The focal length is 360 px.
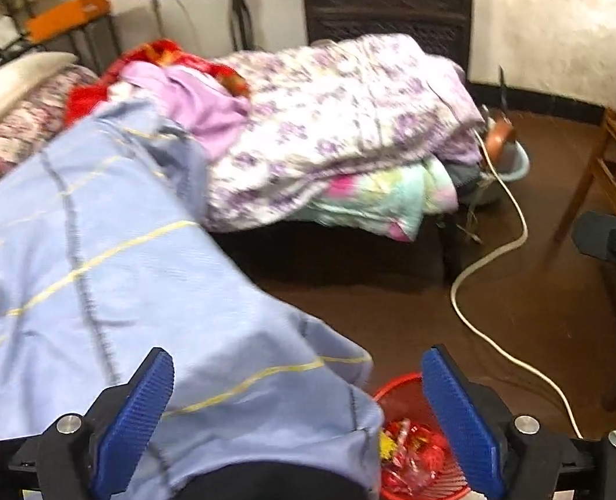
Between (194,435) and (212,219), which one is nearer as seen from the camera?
(194,435)

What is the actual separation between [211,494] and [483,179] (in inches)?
34.85

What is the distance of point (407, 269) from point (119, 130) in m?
0.69

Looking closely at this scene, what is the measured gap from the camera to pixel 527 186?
41.00 inches

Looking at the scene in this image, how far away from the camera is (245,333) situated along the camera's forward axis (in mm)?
214

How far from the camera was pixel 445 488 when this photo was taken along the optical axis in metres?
0.46

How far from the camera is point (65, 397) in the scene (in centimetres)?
17.7

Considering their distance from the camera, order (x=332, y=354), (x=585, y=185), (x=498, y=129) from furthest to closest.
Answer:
(x=498, y=129) > (x=585, y=185) > (x=332, y=354)

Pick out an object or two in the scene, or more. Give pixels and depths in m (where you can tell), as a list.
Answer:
- light blue cloth (94, 261): 0.256 m
- purple floral quilt (344, 122): 0.587 m
- red mesh basket (414, 491)
- white cable (490, 256)

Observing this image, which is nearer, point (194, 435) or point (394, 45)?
point (194, 435)

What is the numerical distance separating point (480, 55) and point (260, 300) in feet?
5.24

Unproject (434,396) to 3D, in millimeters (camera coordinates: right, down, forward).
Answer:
(39, 44, 98)

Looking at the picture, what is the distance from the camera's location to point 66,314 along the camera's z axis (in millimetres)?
221

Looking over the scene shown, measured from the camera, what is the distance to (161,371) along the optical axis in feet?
0.32

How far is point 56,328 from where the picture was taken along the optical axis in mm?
212

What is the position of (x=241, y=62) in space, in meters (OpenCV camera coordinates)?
(-0.205, -0.589, 1.003)

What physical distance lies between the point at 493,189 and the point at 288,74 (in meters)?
0.66

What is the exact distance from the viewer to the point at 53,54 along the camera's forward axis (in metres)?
0.99
